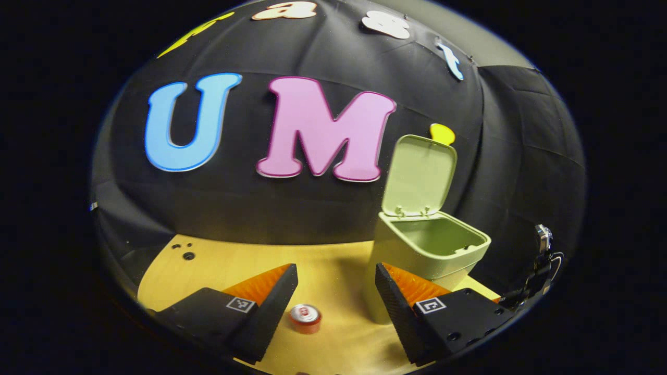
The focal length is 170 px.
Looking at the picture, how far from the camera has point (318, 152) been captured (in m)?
0.436

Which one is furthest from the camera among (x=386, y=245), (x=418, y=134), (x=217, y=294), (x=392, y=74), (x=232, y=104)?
(x=418, y=134)

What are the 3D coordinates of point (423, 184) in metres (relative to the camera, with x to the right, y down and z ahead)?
(0.207, -0.021, 0.348)

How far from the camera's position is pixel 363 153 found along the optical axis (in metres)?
0.470

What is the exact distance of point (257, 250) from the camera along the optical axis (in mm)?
540

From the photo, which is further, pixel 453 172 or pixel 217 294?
pixel 453 172

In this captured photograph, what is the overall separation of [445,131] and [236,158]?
0.727 metres

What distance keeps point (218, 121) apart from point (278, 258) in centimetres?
52.5

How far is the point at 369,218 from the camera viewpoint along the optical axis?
597 mm

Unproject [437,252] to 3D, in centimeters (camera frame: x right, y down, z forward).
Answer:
(27.9, 18.4, 36.0)

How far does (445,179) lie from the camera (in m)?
0.355

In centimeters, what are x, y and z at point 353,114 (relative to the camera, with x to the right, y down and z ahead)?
(5.3, -24.4, 41.7)

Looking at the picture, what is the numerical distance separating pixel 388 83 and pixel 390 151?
0.840ft

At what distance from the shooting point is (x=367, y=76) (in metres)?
0.376

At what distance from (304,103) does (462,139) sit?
68.5cm

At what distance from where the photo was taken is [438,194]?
368 millimetres

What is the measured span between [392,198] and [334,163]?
20.2cm

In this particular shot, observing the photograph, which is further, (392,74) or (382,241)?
(392,74)

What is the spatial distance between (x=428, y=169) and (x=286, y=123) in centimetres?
37.0

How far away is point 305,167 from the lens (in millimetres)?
447

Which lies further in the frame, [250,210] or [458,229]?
[250,210]

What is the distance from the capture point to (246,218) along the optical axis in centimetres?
47.1

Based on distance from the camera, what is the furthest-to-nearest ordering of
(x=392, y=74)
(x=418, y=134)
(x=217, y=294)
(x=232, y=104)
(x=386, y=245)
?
1. (x=418, y=134)
2. (x=392, y=74)
3. (x=232, y=104)
4. (x=386, y=245)
5. (x=217, y=294)
